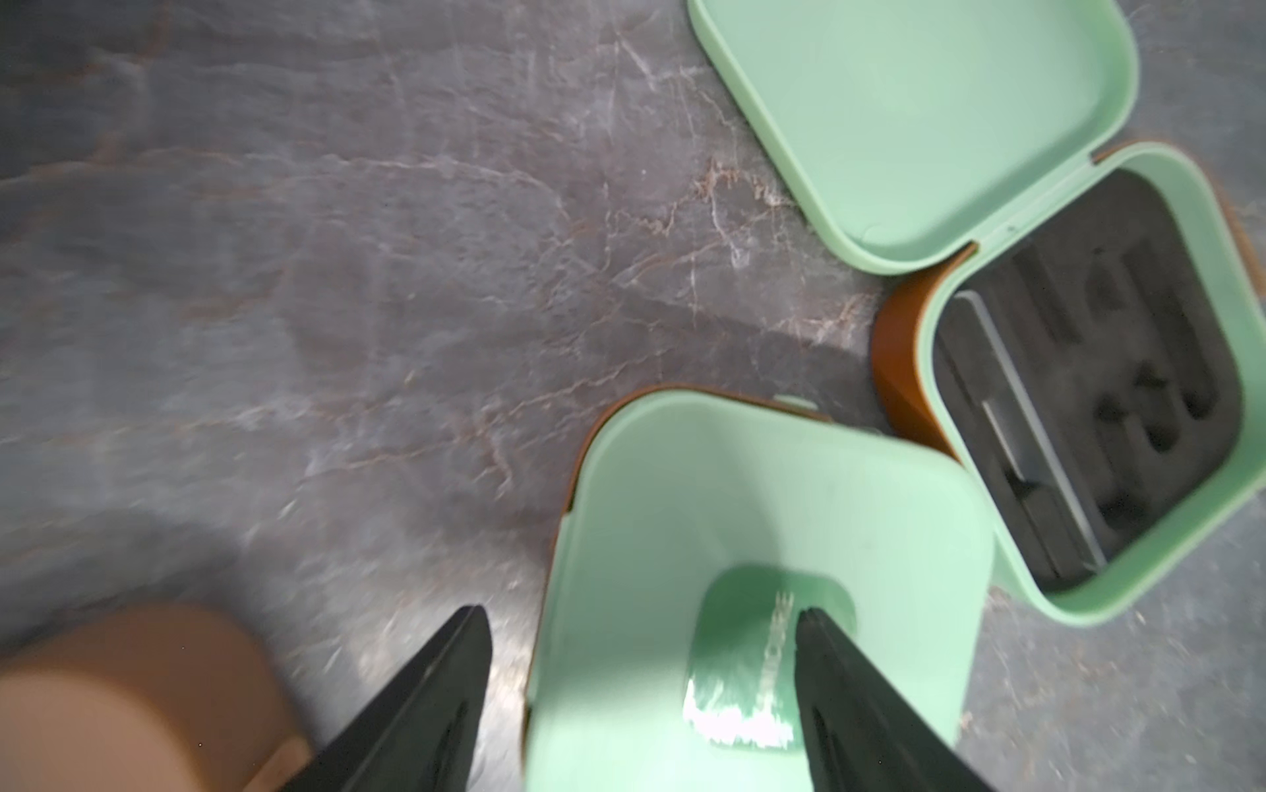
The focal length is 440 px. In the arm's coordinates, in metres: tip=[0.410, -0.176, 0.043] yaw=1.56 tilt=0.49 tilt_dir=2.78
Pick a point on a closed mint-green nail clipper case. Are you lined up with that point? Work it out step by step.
Closed mint-green nail clipper case: at (753, 506)
Going straight down, the gripper lands at: (634, 628)
Offset right in the picture ~ 0.028 m
Offset up in the picture ~ 0.024 m
Picture right, in the arm's axes = (cos(yaw), sin(yaw)) = (cos(1.56), sin(1.56)) = (0.011, 1.000)
Picture up, in the arm's axes = (-sin(yaw), cos(yaw)) = (-1.000, 0.011)
Move = offset right * picture right + offset up * picture up = 0.028 * (0.011, 1.000) + 0.024 * (-1.000, 0.011) = (-0.024, 0.028) m
Target = tip + move = (0.410, -0.176) + (-0.024, 0.028) = (0.386, -0.148) m
Distance to move = sqrt((-0.024)**2 + 0.028**2) = 0.037 m
Lined up (within 0.02 m)? 0.037 >= 0.02, so no
